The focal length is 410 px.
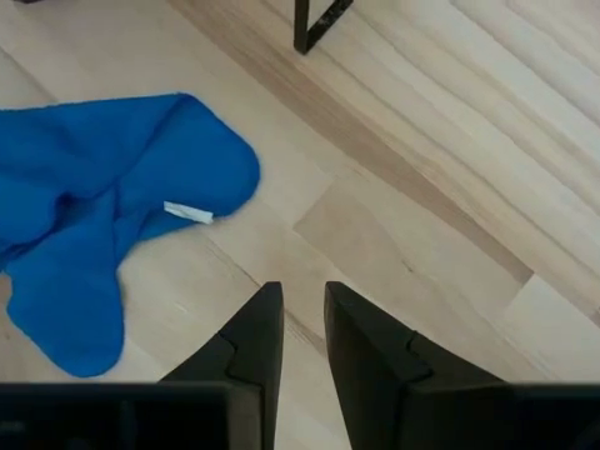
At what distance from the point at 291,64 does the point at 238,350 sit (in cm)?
27.8

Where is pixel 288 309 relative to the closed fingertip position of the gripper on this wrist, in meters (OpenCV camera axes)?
(-0.011, 0.042, 0.181)

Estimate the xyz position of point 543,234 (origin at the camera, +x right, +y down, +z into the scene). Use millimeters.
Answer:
(176, 7, 306)

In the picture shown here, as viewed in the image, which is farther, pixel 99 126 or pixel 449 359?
pixel 99 126

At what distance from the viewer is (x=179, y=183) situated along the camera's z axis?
289mm

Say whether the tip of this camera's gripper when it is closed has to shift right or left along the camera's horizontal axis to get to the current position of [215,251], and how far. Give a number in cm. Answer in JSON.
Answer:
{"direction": "left", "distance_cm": 6.4}

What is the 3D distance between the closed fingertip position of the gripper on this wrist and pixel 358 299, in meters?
0.019

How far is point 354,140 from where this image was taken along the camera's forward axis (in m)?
0.303

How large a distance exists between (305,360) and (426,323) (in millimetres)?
91

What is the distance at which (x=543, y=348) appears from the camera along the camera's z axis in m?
0.299

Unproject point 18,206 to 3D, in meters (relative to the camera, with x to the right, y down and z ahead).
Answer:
(-0.187, -0.012, 0.252)

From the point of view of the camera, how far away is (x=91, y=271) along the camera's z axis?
26.5 centimetres

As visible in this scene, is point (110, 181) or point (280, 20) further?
point (280, 20)

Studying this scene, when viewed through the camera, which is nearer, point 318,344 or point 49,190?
point 49,190

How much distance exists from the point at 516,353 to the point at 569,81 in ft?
0.673

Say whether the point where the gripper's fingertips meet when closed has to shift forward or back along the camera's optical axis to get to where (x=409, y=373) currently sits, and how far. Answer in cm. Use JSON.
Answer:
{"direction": "back", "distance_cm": 4.9}

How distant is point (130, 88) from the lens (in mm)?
296

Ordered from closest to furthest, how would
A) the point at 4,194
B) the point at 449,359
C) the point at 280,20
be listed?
1. the point at 449,359
2. the point at 4,194
3. the point at 280,20

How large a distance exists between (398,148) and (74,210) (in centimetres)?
23.7

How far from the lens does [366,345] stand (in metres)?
0.070

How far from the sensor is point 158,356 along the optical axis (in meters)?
0.281

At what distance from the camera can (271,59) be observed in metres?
0.305

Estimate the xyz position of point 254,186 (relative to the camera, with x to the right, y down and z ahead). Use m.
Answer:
(-0.034, -0.028, 0.294)

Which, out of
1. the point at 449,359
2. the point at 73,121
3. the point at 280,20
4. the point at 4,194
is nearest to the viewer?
the point at 449,359

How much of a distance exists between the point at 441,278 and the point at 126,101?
26.4 cm

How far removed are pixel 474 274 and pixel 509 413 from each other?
28.6 cm

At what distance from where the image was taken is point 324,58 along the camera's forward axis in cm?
30.7
